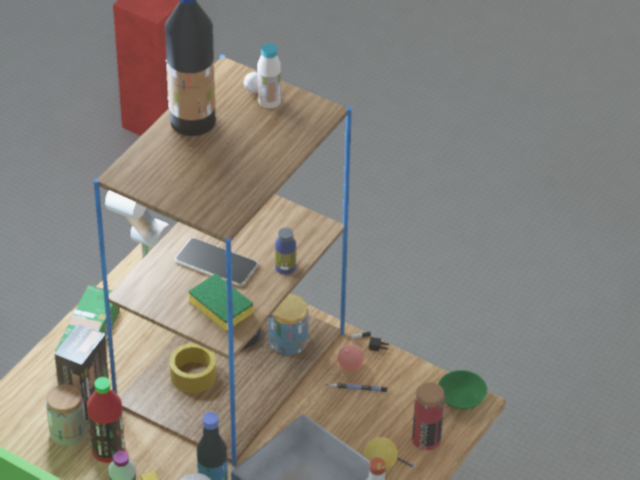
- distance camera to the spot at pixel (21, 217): 581 centimeters.
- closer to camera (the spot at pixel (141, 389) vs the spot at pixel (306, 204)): The spot at pixel (141, 389).
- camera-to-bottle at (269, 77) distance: 385 centimeters.
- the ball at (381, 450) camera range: 405 centimeters.
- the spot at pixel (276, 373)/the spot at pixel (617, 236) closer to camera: The spot at pixel (276, 373).
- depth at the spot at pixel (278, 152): 381 centimeters.
